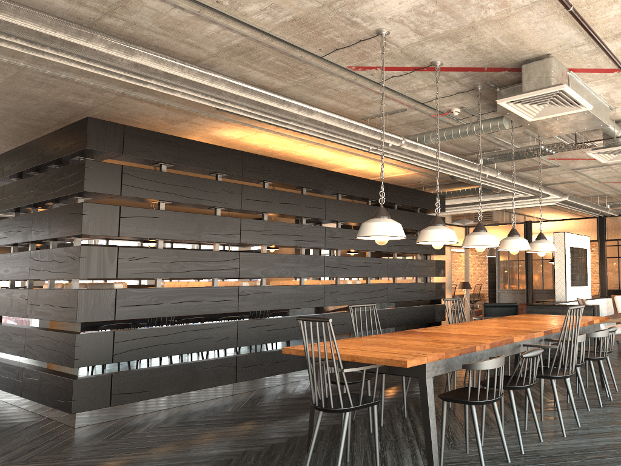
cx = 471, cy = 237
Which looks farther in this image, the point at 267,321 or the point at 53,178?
the point at 267,321

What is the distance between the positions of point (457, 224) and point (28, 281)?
10549 mm

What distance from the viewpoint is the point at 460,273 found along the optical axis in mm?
20056

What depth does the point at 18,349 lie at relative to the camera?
5109 mm

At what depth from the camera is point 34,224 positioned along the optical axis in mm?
5087

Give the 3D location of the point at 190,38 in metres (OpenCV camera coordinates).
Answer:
(-2.13, -1.52, 3.83)

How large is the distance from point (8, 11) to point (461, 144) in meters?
4.84

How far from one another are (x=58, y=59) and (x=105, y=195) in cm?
171

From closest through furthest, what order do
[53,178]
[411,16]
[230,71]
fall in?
1. [411,16]
2. [230,71]
3. [53,178]

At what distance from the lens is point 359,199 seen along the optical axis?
758 centimetres

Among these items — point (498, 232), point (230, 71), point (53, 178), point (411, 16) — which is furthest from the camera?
point (498, 232)

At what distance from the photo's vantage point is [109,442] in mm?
3981

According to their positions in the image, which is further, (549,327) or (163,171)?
(163,171)

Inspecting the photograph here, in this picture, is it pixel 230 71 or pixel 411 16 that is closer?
pixel 411 16

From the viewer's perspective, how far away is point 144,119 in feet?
18.8

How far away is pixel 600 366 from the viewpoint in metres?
5.24

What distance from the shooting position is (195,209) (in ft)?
33.3

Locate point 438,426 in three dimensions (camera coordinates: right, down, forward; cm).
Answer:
(-27, 162, 434)

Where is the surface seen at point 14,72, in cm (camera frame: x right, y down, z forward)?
(-400, -145, 442)

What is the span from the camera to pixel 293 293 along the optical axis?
20.5 ft

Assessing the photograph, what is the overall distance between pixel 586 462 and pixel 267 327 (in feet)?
13.3

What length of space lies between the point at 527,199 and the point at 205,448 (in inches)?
267

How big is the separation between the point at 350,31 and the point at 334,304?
4.01m
